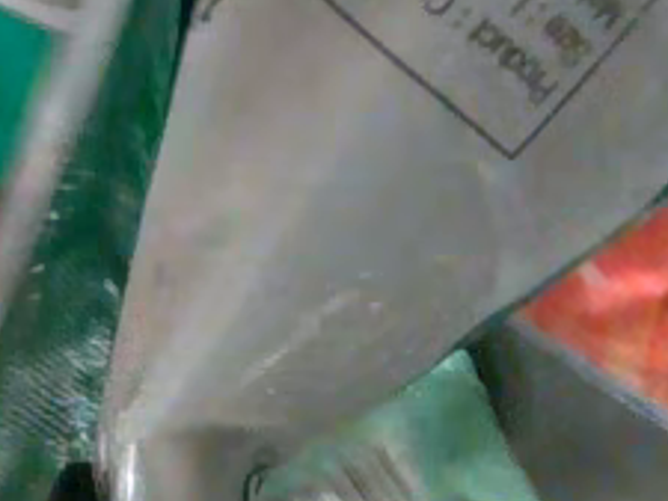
Tell which is farther away: point (176, 481) or point (651, 232). Tell me briefly.
Point (651, 232), it's more distant.
how about point (345, 484), is it farther than 6.5 centimetres from the camera
Reply YES or NO.
YES
need distance point (345, 484) to point (651, 232)
Tell me briefly.
I'd say 4.5 centimetres.
Point (651, 330) is how far from point (176, 481)? Tell me briefly.
About 5.1 centimetres, straight-line.
